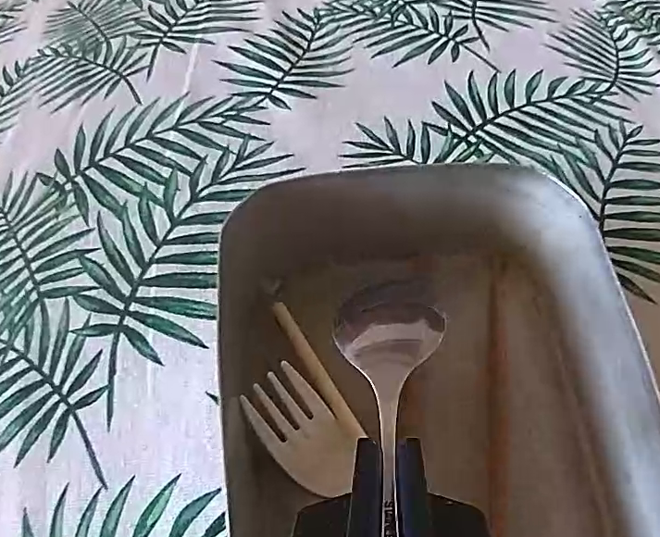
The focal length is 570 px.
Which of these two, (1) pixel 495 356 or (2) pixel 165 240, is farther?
(2) pixel 165 240

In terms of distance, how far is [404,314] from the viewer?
0.460 feet

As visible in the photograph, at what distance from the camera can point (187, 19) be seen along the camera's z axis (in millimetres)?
357

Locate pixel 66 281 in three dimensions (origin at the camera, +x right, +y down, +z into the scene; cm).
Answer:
(-11.8, 0.4, 23.6)

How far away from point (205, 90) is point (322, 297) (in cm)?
15.7

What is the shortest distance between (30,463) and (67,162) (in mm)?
161

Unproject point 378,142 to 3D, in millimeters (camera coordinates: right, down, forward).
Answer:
(23, -62, 276)

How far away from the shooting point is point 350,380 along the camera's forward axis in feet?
0.658

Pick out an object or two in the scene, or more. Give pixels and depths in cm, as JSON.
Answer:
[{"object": "palm-leaf cloth", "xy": [113, 130], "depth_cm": 29.2}, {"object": "pale fork", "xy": [298, 426], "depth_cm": 17.5}, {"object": "grey tray", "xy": [605, 281], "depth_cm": 16.5}, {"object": "chopstick", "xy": [312, 356], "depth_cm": 20.3}, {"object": "metal spoon", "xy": [391, 333], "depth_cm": 13.7}]

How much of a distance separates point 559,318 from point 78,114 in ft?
0.915

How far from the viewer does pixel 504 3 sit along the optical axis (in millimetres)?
357

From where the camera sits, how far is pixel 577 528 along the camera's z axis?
16.7 centimetres

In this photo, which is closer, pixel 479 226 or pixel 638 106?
pixel 479 226

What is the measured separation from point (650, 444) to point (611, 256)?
4.45 inches

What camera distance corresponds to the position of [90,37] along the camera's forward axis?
0.355 metres

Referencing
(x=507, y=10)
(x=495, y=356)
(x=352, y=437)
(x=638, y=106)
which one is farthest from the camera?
(x=507, y=10)

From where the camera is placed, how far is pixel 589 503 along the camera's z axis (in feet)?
0.562

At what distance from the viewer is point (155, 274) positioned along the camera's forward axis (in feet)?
0.772
